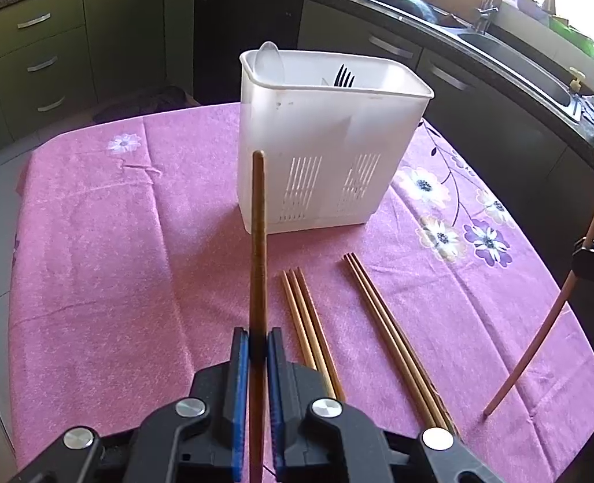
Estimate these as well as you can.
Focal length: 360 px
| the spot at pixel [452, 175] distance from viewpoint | 460 mm. |
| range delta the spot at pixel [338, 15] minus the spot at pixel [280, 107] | 614 mm. |
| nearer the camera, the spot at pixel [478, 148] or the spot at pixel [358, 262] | The spot at pixel [358, 262]. |
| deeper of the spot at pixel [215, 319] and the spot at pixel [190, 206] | The spot at pixel [190, 206]. |
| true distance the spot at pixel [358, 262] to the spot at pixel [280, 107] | 166 mm. |
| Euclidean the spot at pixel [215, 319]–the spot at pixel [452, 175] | 372 mm. |
